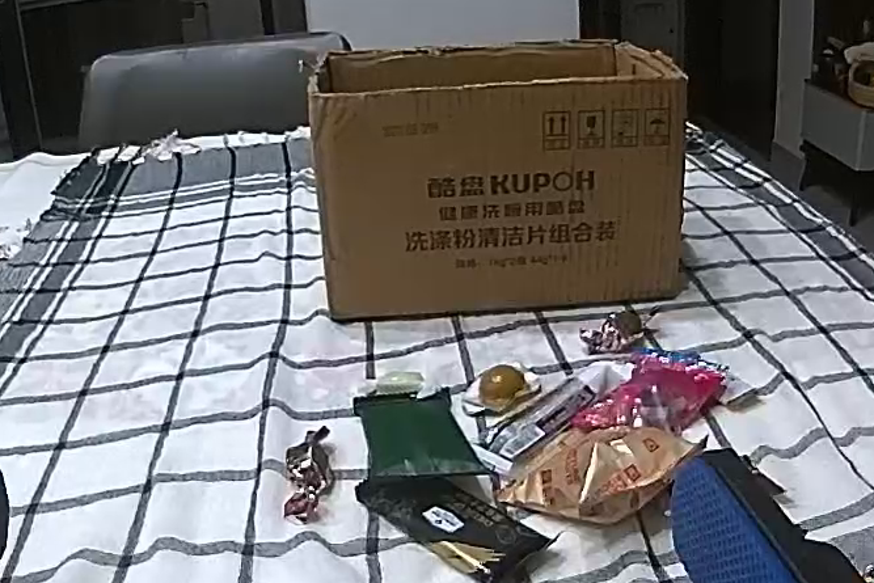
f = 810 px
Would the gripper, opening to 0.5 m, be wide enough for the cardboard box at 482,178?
yep
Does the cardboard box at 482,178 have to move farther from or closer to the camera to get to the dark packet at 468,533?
closer
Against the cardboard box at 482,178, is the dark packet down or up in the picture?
down
